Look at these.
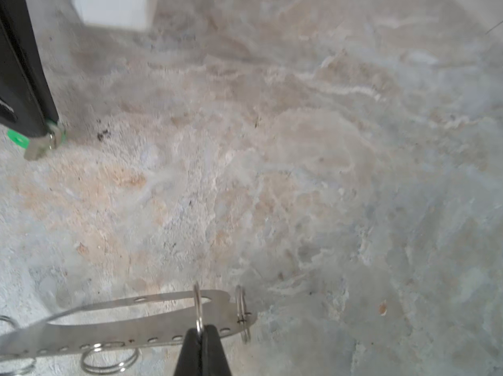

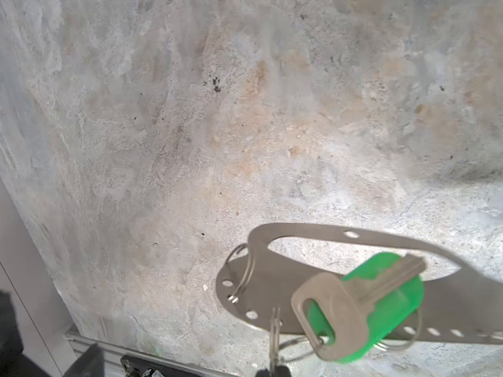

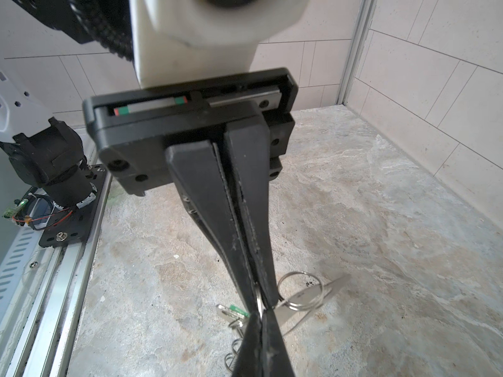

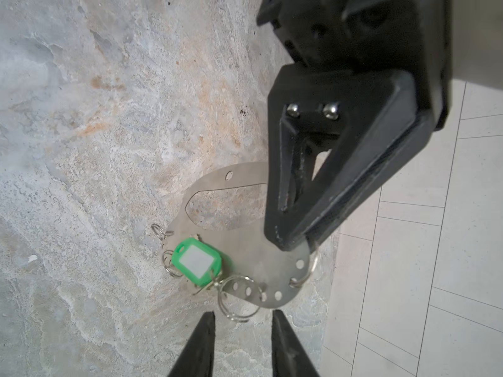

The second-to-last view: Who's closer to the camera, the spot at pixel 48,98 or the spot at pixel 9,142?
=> spot at pixel 9,142
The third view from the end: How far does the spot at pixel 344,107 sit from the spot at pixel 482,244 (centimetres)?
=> 12.9
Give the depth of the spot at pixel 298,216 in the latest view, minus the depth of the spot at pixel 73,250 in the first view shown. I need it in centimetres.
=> -7.4
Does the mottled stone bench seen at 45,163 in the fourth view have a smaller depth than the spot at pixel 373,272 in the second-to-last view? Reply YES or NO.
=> YES
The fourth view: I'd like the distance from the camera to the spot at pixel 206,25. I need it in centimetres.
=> 28.8
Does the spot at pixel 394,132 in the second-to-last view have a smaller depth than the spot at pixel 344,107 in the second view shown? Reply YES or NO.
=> NO
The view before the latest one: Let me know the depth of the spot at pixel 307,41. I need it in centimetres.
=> 65.4
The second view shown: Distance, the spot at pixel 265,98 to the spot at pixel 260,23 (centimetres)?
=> 4.9
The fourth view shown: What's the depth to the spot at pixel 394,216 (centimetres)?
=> 53.5
